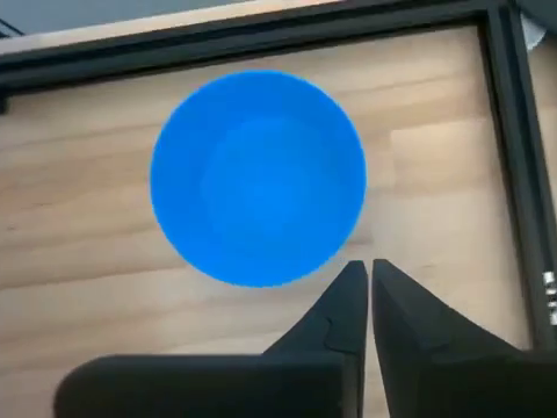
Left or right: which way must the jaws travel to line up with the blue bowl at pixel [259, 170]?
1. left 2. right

1

